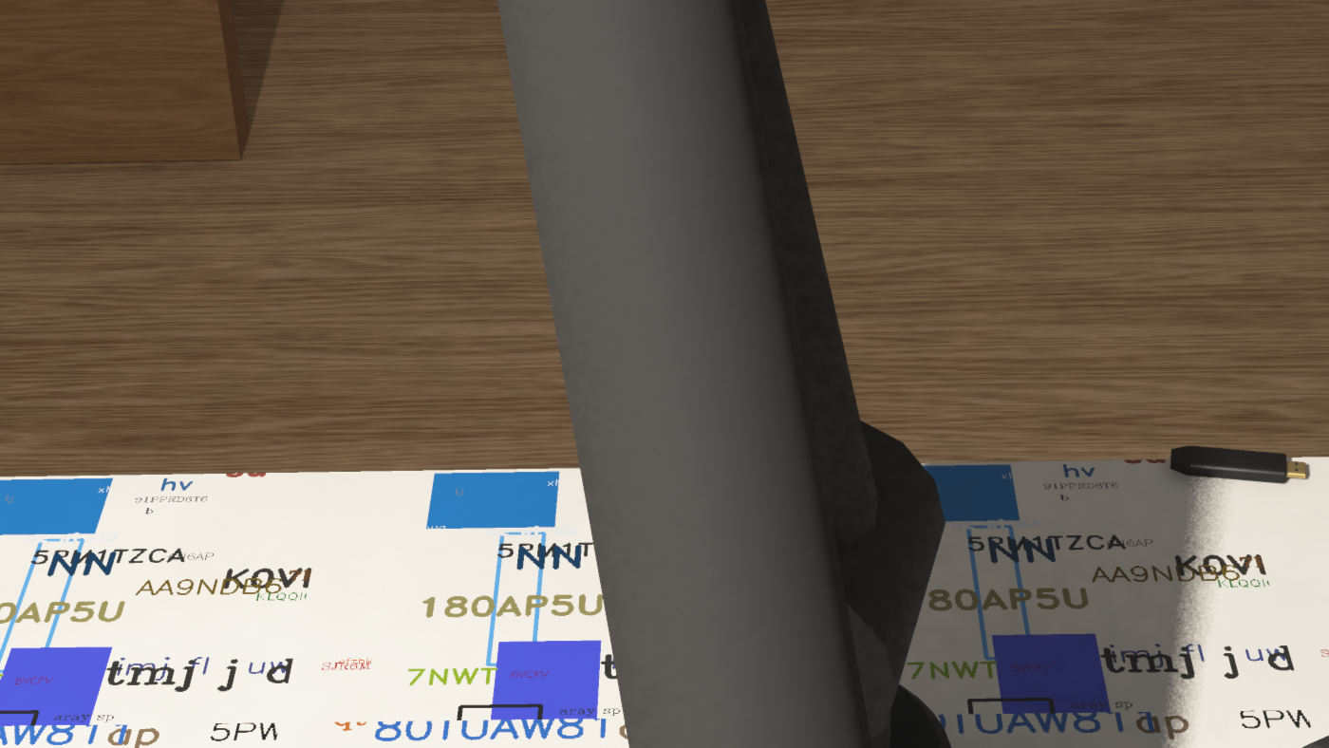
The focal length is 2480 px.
Question: What's the camera depth reading for the spot at pixel (942,567) in centimetres? Format: JSON
Answer: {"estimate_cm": 86.1}

Question: What's the camera depth reading for the plug at pixel (1235,464) in centimetres? Format: JSON
Answer: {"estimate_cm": 89.4}

Question: What's the camera depth reading for the spot at pixel (874,503) in centimetres? Format: JSON
Answer: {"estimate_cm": 68.2}

Question: What's the camera depth reading for the spot at pixel (926,607) in centimetres? Format: JSON
Answer: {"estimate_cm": 84.3}

Question: What's the camera depth reading for the spot at pixel (935,592) in centimetres? Format: JSON
Answer: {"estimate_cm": 84.9}

Question: What's the camera depth reading for the spot at pixel (891,568) in centimetres? Format: JSON
Answer: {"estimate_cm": 67.6}

Question: Which one is more distant from the lens: the spot at pixel (613,24) or the spot at pixel (1062,522)? Format: JSON
Answer: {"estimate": "spot at pixel (1062,522)"}

Question: how far the spot at pixel (891,568) from the spot at pixel (942,567)
Measure in centimetres. Format: JSON
Answer: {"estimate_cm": 18.8}

